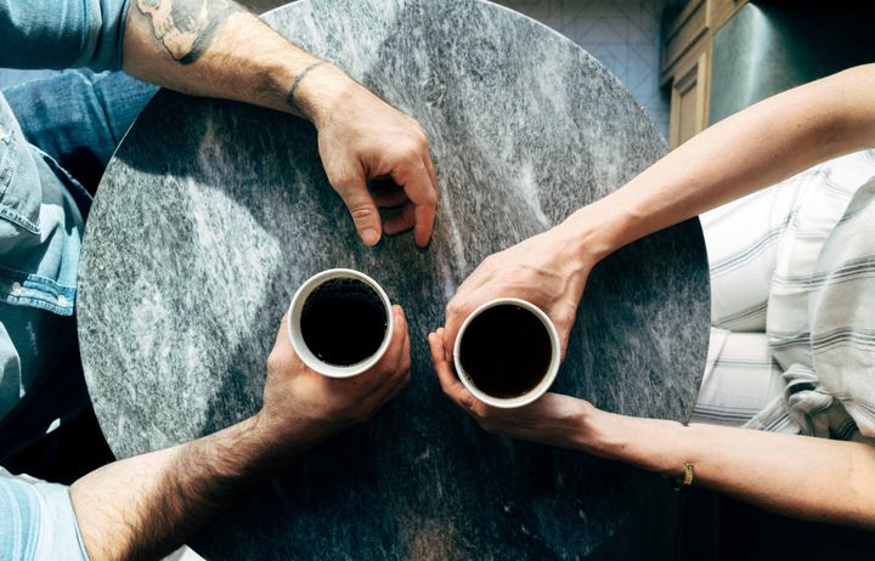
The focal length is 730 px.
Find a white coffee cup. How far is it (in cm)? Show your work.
Pixel: (543, 380)
Opposite edges: (494, 406), (529, 302)
Size in pixels = sqrt((529 - 494)^2 + (406 - 302)^2) = 110 px
Actual size: about 8.5 cm
Depth = focal length * actual size / size in pixels = 730 * 8.5 / 110 = 56.4 cm
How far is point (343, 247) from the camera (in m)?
0.67
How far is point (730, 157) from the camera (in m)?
0.69
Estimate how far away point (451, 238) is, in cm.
67.9
